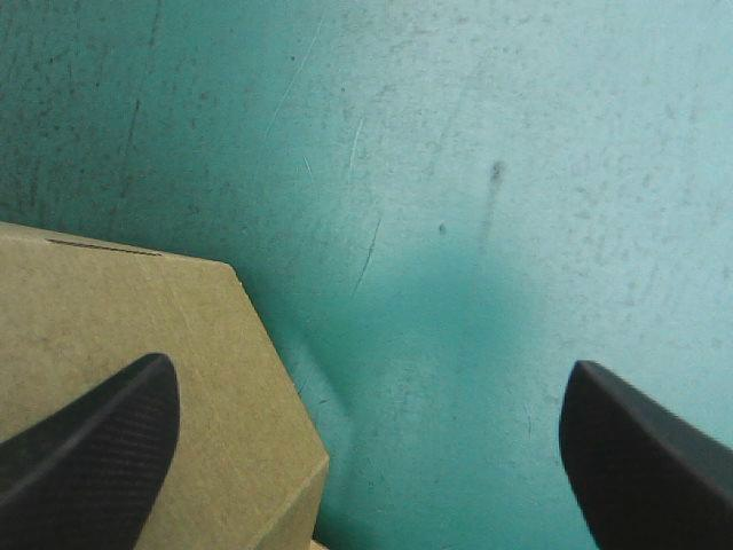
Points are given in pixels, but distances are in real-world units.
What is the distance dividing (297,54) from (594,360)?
0.692 ft

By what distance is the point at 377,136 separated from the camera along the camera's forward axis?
285 millimetres

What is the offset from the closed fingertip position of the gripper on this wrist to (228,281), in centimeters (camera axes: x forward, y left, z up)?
(14.0, 6.5, 1.7)

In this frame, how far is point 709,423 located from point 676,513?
21.6 centimetres

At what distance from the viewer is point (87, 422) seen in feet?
0.292

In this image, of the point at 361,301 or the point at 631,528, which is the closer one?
the point at 631,528

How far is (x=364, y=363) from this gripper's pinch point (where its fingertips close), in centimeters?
16.6

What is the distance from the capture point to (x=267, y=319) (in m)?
0.295

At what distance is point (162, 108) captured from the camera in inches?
12.00

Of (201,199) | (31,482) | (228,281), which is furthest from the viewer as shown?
(201,199)

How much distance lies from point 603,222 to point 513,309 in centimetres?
5.8

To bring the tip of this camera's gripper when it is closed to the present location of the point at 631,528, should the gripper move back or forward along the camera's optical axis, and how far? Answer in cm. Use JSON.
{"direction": "back", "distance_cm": 2.8}

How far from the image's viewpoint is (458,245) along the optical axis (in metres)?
0.279

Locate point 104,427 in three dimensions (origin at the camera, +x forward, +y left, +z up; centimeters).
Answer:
(9.1, 4.2, -2.9)

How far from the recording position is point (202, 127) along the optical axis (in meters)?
0.301

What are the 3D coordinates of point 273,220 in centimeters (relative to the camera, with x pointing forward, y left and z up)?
(29.5, 4.8, 1.4)

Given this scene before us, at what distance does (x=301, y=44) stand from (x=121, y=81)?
0.333 feet

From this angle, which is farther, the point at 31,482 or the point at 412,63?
the point at 412,63

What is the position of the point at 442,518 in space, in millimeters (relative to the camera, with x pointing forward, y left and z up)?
(280, -38, -133)

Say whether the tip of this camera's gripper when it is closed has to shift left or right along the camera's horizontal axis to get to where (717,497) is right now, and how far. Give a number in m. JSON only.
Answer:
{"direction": "right", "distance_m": 0.044}

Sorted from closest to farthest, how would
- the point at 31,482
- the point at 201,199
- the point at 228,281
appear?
1. the point at 31,482
2. the point at 228,281
3. the point at 201,199

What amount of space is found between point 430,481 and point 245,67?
0.758 feet

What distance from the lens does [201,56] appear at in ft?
0.988

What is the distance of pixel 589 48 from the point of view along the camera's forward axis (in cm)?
26.9

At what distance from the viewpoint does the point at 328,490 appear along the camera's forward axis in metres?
0.291

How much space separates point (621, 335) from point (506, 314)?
0.052 meters
